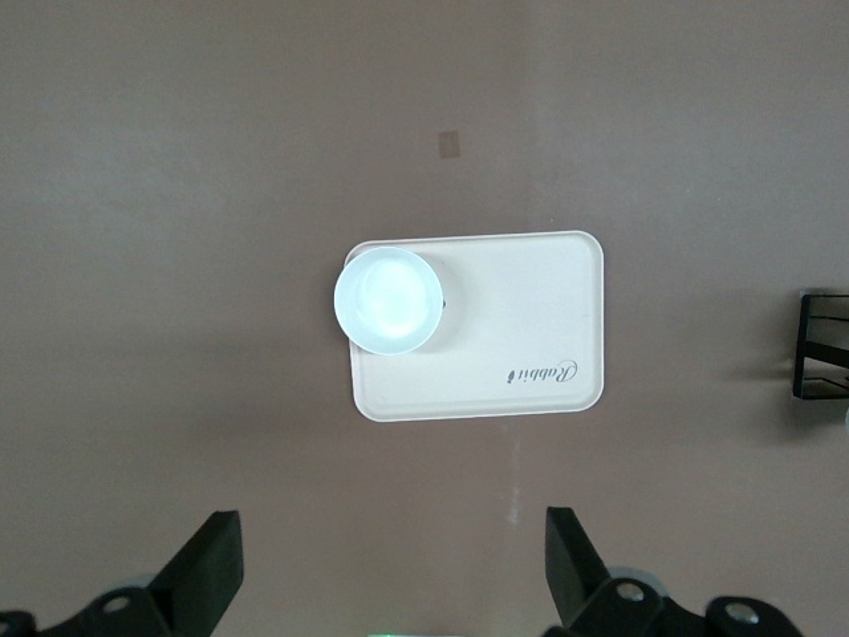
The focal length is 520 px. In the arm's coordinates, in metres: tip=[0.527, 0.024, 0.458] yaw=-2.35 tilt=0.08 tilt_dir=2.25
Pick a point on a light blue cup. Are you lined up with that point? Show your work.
Light blue cup: at (388, 295)
Spot straight below the gripper: (423, 315)
Offset right in the picture ≈ -0.041 m
Offset up in the picture ≈ 0.023 m
Picture right, in the arm's axes = (cos(yaw), sin(yaw)) = (cos(-2.35), sin(-2.35)) = (-0.703, -0.711)
Picture up, in the arm's axes = (-sin(yaw), cos(yaw)) = (0.711, -0.703)
Move = offset right × picture right + offset up × picture up = -0.041 × (-0.703, -0.711) + 0.023 × (0.711, -0.703) = (0.045, 0.013) m
Target = tip + move = (0.527, 0.024) + (0.045, 0.013) = (0.572, 0.037) m
Distance to move = √(0.045² + 0.013²) = 0.047 m
Lined up (within 0.02 m)? 0.047 ≥ 0.02, so no
